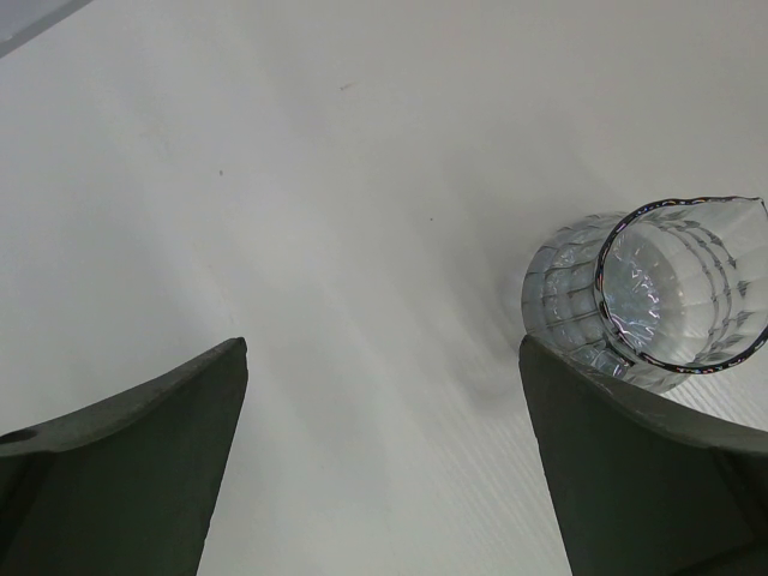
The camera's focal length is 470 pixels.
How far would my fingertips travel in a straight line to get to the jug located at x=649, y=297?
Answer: The distance separating the jug located at x=649, y=297 from the fingertips is 8.5 inches.
